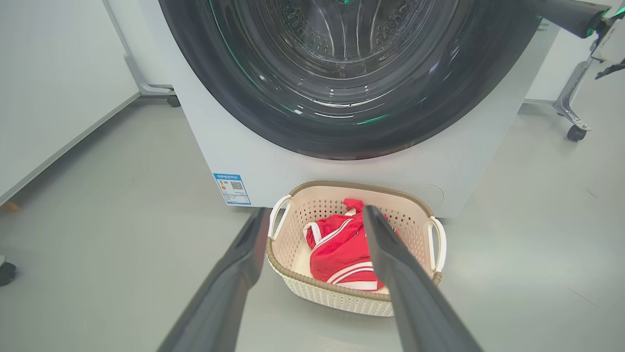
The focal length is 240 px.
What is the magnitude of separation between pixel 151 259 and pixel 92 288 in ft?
0.343

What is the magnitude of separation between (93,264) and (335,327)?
19.20 inches

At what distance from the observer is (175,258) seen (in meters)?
0.487

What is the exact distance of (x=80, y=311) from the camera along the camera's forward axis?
0.390 metres

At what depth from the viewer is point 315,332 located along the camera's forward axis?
1.417ft

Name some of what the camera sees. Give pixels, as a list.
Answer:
- washing machine door [342, 132]
- basket [351, 188]
- white wall panel [49, 97]
- white washing machine [234, 156]
- clothes [337, 249]

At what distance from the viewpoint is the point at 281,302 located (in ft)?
1.504

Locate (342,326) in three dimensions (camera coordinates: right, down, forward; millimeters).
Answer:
(54, 262, 444)

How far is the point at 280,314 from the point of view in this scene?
44.3 centimetres

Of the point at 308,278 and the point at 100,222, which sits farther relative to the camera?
the point at 100,222

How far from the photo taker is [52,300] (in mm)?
394

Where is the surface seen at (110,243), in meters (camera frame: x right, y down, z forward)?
(-0.429, 0.120, 0.490)

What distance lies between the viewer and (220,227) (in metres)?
0.557

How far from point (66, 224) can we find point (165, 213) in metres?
0.204

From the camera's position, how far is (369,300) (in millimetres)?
337

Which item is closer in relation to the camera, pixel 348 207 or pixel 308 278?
pixel 308 278

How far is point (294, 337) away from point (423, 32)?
1.739ft

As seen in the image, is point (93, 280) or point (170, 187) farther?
point (170, 187)
